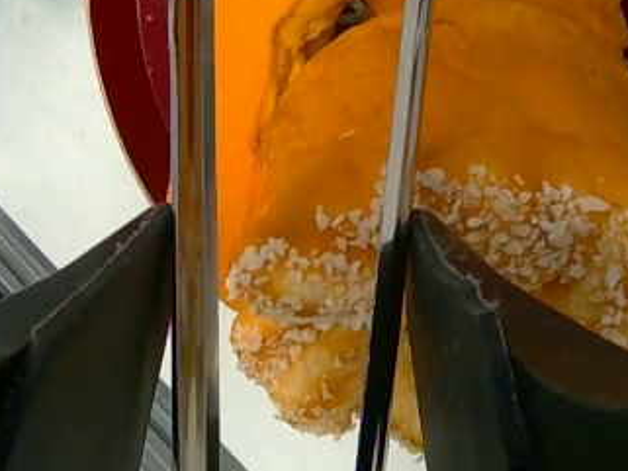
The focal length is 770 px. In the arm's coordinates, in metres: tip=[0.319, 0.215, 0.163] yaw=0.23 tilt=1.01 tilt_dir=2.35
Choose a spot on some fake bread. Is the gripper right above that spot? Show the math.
Fake bread: at (480, 108)
Spot straight below the gripper: (362, 208)
Offset right in the image ≈ 0.014 m
Offset up in the image ≈ 0.021 m
Image right, in the arm's axes = (cos(yaw), sin(yaw)) = (cos(0.23), sin(0.23)) = (0.974, 0.228)
Image up, in the arm's axes = (-sin(yaw), cos(yaw)) = (-0.228, 0.974)
Move = offset right * image right + offset up * image up = 0.014 * (0.974, 0.228) + 0.021 * (-0.228, 0.974) = (0.009, 0.024) m
New position = tip + move = (0.319, 0.215) + (0.009, 0.024) = (0.328, 0.239) m
Distance to move = sqrt(0.009^2 + 0.024^2) = 0.026 m
Lined up (within 0.02 m)? 0.026 >= 0.02, so no
